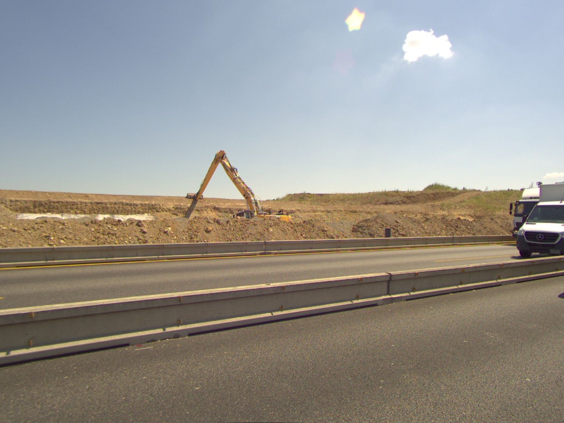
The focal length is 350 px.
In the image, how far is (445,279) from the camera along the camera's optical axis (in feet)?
23.7

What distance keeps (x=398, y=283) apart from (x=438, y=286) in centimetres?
108

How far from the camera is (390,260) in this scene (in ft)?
36.7

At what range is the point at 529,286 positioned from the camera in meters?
7.70

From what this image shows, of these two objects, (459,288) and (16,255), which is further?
(16,255)

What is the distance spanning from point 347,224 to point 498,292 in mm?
18706

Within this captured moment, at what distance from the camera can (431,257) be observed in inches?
485

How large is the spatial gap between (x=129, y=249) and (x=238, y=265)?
3565 millimetres

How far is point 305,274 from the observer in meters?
8.42

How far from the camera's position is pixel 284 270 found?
894cm

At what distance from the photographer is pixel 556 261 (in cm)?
693

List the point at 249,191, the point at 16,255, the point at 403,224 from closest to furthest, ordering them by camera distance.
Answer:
1. the point at 16,255
2. the point at 403,224
3. the point at 249,191

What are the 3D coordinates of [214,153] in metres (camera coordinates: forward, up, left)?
(37.54, 6.04, 7.40)

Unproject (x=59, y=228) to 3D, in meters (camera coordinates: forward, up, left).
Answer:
(14.58, -0.71, 9.66)

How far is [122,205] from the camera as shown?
3632 cm

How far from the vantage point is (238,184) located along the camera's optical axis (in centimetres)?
3270

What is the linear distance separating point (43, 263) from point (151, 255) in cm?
287

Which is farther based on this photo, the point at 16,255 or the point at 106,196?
the point at 106,196

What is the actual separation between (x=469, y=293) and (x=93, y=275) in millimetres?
7720

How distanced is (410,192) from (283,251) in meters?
74.7

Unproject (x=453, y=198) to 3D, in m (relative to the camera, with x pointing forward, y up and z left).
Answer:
(80.88, 2.86, -38.71)

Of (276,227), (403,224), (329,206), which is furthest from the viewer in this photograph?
(329,206)

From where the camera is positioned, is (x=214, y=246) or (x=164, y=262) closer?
(x=164, y=262)
